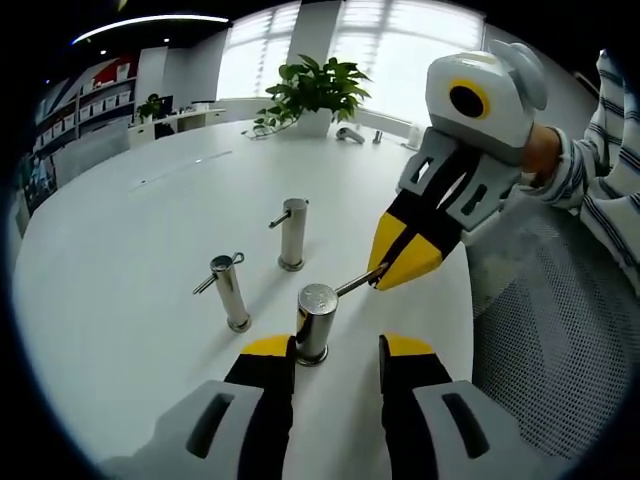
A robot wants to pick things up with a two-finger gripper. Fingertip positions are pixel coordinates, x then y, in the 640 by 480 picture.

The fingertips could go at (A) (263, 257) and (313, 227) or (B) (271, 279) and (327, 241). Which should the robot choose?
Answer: A

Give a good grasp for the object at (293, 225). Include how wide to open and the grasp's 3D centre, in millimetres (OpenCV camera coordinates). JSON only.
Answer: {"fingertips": [[262, 229], [320, 246]], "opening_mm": 54, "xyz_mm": [-37, -7, 178]}

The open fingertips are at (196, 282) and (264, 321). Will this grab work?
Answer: Yes

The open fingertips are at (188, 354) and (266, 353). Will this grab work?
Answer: No

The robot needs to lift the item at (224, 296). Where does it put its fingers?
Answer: [[201, 279], [262, 320]]

